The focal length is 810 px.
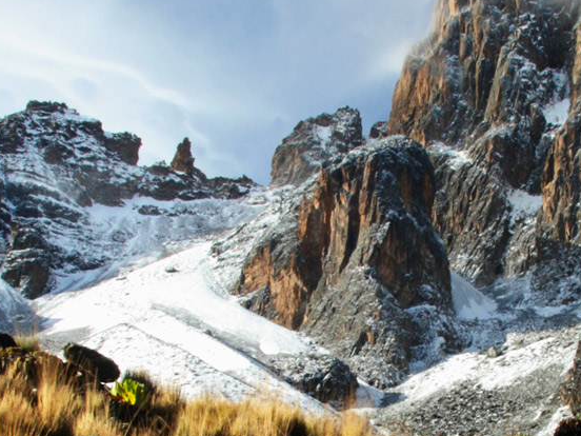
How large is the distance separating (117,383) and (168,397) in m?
0.90

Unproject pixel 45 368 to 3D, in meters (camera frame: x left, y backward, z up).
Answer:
(2.31, -8.77, -1.50)

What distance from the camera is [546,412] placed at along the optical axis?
194 ft

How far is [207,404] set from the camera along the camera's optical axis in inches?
328

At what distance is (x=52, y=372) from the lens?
8.57m

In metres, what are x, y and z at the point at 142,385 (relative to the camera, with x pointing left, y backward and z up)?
(1.37, -8.58, -1.68)

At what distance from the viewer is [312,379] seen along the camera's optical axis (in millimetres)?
77955

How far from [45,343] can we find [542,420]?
45.0m

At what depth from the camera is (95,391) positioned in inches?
327

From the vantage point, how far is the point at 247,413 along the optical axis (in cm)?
743

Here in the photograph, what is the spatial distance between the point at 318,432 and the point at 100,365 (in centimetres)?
370

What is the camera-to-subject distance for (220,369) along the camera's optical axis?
2933 inches

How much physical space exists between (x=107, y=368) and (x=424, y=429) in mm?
53324

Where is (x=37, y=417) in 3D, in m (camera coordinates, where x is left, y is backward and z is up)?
(1.73, -6.35, -1.44)

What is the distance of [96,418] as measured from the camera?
6922mm

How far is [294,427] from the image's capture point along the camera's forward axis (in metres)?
7.40
